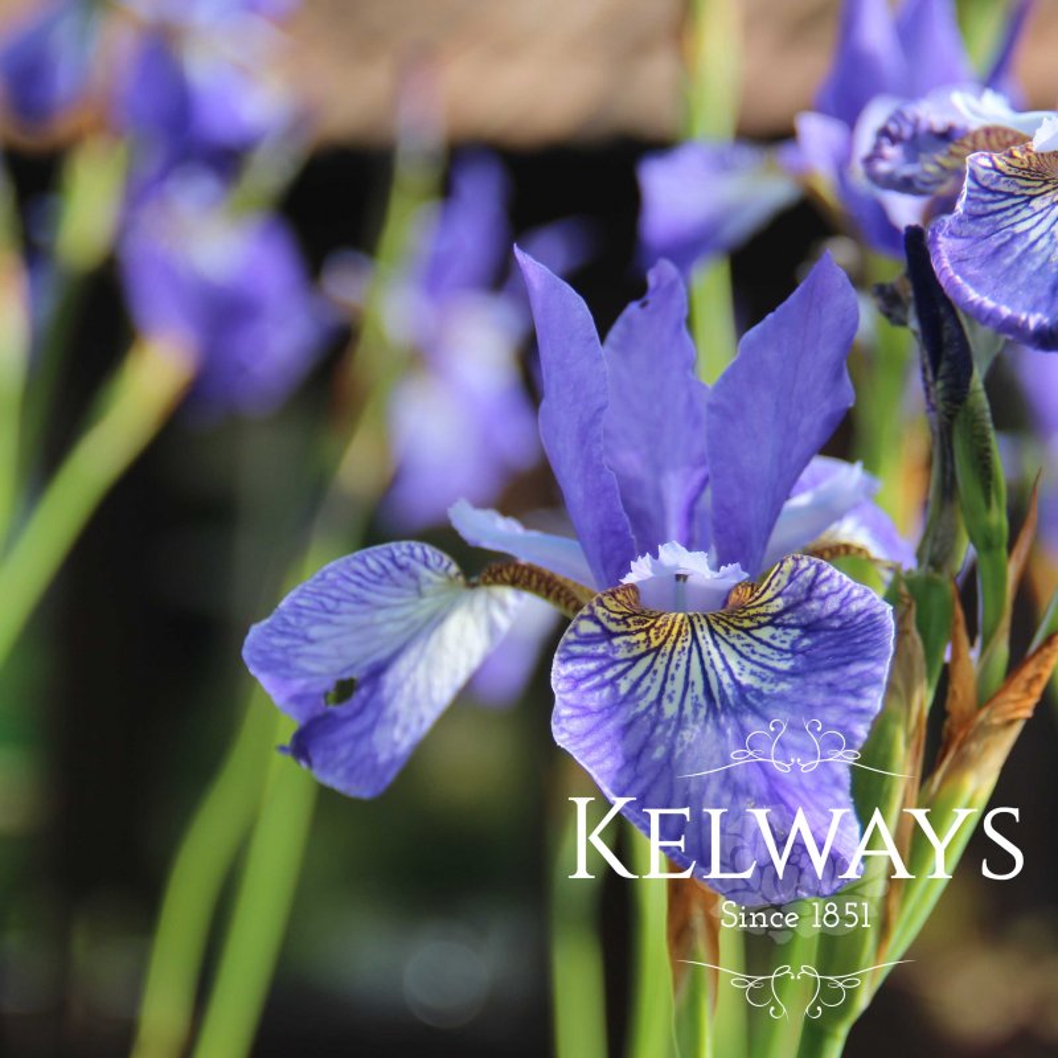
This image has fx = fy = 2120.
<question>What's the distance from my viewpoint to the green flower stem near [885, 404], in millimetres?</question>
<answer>350 mm</answer>
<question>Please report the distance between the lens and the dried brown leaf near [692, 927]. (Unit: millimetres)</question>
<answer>261 mm</answer>
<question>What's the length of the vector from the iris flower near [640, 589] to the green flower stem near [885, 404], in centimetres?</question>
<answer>9.9 cm</answer>
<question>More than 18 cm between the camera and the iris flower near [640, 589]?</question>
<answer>yes</answer>
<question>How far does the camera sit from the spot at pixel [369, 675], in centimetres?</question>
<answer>28.1 cm</answer>
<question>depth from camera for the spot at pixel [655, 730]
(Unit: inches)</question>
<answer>9.6 in</answer>
